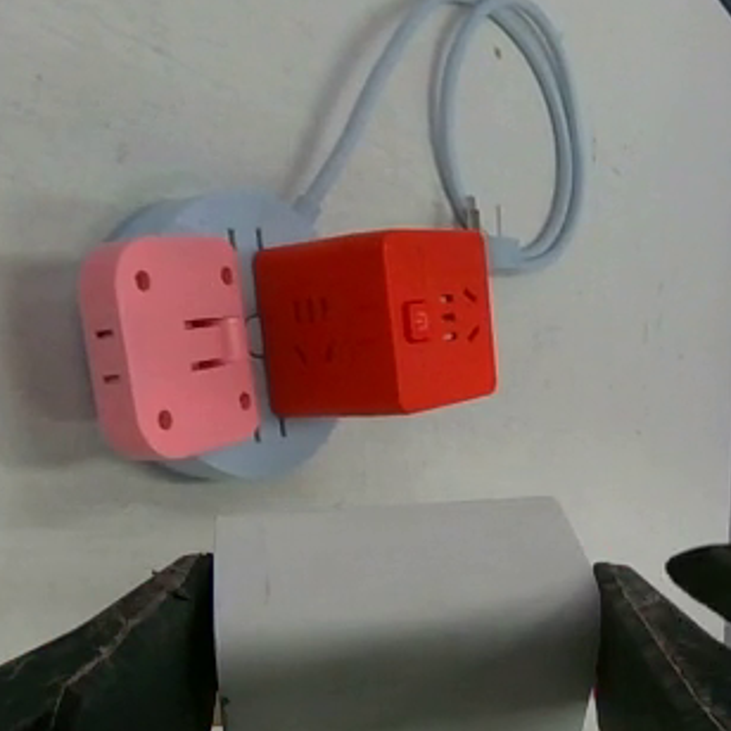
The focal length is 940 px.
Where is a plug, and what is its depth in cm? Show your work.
Pixel: (162, 297)
Edges: (154, 239), (182, 455)
Apparent span = sqrt((182 - 154)^2 + (455 - 239)^2) = 218 px
True span ≈ 6.3 cm
Depth = focal length * true span / apparent span = 940 * 6.3 / 218 = 27.2 cm
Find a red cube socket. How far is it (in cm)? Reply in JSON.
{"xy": [373, 316], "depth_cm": 29.7}
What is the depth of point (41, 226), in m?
0.292
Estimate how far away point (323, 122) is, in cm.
39.1
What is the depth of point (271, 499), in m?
0.376
